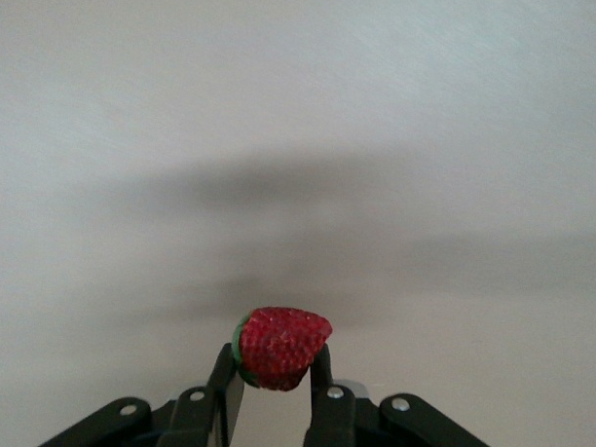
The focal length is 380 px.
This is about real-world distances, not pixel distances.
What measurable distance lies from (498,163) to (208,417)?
0.642 feet

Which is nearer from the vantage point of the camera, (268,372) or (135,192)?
(268,372)

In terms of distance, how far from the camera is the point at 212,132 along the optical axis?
0.756 ft

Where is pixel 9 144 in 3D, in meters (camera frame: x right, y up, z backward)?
(-0.194, 0.053, -0.252)

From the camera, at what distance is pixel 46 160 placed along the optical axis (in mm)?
252

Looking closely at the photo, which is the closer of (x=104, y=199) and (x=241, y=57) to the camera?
(x=241, y=57)

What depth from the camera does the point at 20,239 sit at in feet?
0.90

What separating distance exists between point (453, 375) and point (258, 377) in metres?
0.17

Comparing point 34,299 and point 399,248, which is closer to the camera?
point 399,248

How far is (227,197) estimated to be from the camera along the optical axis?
241 millimetres

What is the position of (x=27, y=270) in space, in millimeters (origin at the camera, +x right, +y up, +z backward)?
(-202, -35, -280)

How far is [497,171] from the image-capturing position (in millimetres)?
213

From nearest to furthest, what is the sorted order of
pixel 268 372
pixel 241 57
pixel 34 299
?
1. pixel 268 372
2. pixel 241 57
3. pixel 34 299

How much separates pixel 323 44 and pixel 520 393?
25.8 centimetres

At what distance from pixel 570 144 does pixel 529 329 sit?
0.12m

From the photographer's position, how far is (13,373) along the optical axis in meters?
0.31

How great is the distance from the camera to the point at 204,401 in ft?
0.37

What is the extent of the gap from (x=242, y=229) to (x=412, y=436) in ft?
0.56

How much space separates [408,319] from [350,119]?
134 millimetres

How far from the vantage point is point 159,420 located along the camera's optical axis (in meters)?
0.11

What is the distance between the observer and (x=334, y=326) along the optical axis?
25.7 centimetres

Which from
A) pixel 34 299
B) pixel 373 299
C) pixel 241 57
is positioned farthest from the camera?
pixel 34 299

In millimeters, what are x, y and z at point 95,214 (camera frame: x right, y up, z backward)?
(-139, 6, -258)
